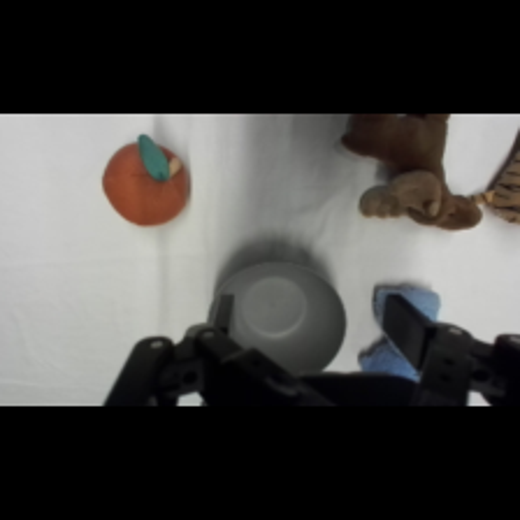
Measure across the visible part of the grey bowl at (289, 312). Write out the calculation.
Real size ≈ 16.9 cm
Edges: (228, 281), (340, 343)
Size in pixels = √((340 − 228)² + (343 − 281)²) = 128 px
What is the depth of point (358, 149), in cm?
31.3
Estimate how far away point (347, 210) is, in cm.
37.5
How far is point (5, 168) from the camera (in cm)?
36.4
